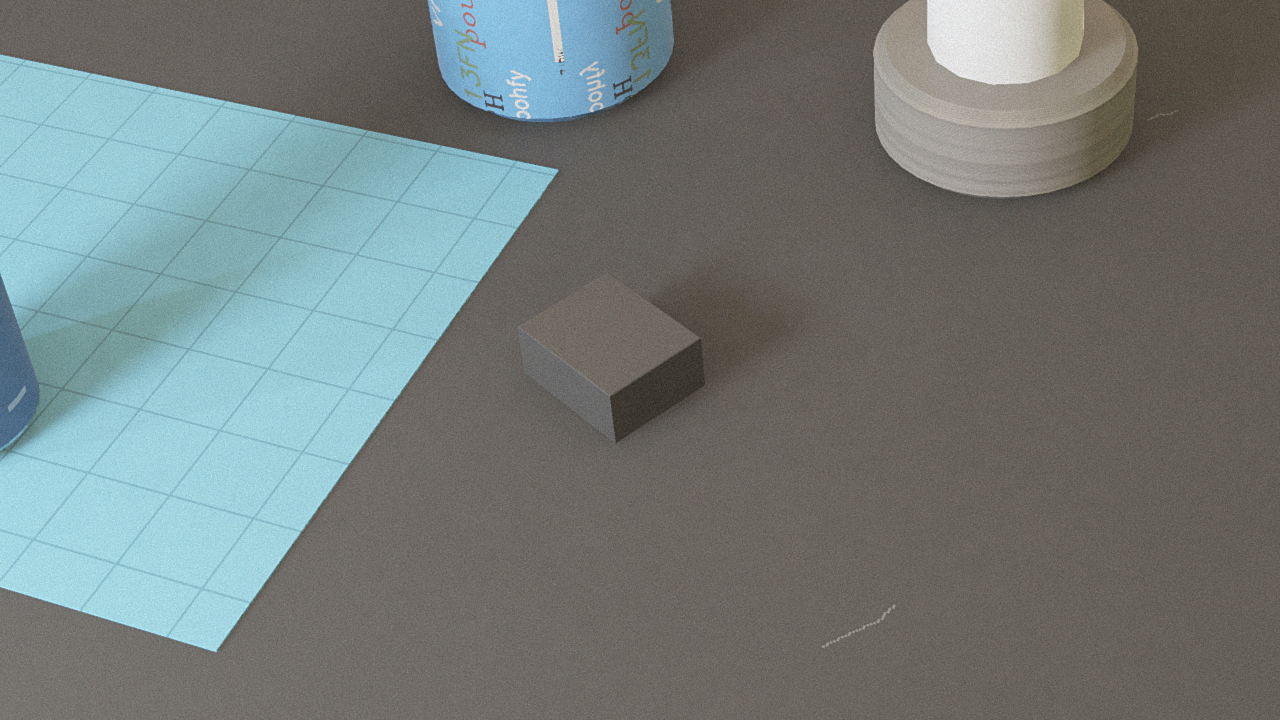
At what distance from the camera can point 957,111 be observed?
73.6 cm

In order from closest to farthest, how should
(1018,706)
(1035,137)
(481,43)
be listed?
1. (1018,706)
2. (1035,137)
3. (481,43)

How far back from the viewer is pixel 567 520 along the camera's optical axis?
2.188 feet

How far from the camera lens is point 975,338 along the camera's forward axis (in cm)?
70.8

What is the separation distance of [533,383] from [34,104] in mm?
243

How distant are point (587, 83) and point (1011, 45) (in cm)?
14.5

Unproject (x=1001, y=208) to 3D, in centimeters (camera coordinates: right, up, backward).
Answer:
(11.5, 4.8, -75.2)

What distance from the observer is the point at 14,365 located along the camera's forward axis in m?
0.695

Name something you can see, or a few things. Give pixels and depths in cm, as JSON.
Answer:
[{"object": "block", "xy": [612, 356], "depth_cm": 68.7}]

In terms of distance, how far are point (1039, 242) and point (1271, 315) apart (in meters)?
0.075

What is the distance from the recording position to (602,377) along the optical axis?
0.681 meters

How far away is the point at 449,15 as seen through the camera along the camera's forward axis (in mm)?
787

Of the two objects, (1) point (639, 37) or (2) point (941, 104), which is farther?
(1) point (639, 37)

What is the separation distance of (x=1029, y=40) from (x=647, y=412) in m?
0.169

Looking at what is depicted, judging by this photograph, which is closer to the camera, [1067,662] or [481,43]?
[1067,662]

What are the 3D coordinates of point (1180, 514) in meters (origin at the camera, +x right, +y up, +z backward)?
(0.148, -0.042, -0.649)

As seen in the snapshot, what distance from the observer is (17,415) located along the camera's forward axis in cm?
70.1

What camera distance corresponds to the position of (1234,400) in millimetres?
680
